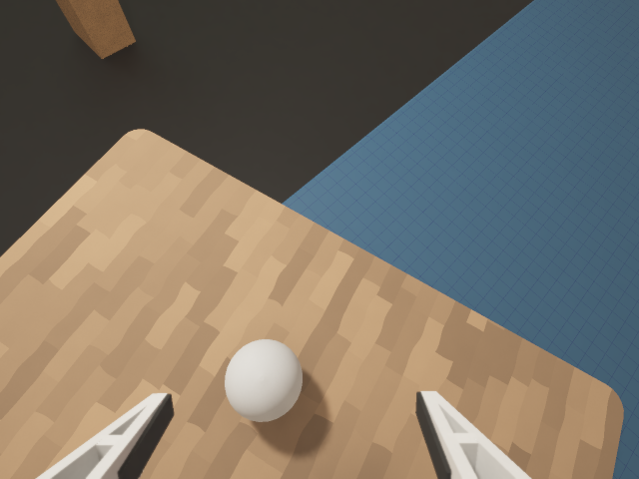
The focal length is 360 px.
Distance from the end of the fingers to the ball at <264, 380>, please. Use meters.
That's about 0.078 meters.
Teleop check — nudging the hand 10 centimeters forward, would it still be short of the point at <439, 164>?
Yes.
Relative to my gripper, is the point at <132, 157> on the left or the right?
Left, as far as I can tell.
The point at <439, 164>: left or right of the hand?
Right, I think.
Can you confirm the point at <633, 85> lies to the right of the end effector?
Yes.
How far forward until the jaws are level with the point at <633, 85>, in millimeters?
272 millimeters.
